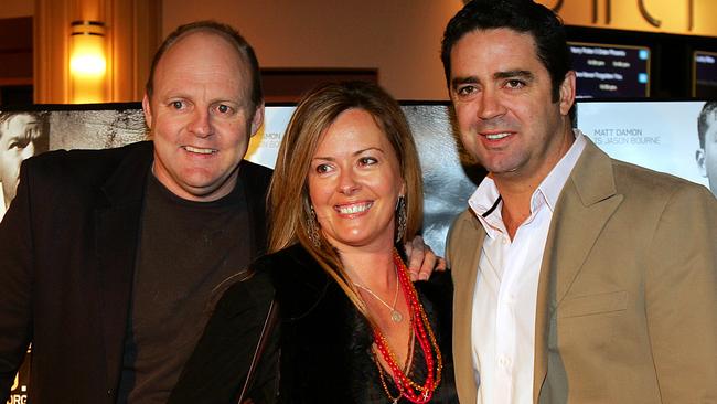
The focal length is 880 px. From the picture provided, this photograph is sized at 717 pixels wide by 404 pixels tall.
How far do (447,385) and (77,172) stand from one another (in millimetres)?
1145

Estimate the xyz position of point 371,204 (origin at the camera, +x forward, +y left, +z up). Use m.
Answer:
(2.30, -0.03, -0.01)

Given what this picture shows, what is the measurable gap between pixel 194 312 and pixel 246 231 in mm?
283

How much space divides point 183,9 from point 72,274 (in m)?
4.54

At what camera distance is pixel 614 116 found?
312 cm

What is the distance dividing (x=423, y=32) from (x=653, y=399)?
470 cm

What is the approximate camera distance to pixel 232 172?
2510 millimetres

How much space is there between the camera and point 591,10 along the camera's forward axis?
6.51m

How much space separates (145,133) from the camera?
3.14 m

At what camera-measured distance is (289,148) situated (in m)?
2.35

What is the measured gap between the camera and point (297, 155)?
2320mm

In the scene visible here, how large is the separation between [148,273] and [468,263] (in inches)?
34.6

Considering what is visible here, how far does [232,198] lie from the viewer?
2559 mm

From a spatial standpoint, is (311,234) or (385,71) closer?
(311,234)

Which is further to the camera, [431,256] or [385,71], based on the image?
[385,71]

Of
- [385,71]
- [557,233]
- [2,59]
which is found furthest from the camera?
[2,59]

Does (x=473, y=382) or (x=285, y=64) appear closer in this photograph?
(x=473, y=382)

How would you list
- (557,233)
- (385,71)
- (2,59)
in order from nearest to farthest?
1. (557,233)
2. (385,71)
3. (2,59)

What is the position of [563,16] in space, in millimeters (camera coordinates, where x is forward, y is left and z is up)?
(6371, -1475, 1340)

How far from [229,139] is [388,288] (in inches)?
23.6

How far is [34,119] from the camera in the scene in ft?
10.3

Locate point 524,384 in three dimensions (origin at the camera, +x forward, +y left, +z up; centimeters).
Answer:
(214, -40, -44)

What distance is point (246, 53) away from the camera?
2.61 meters
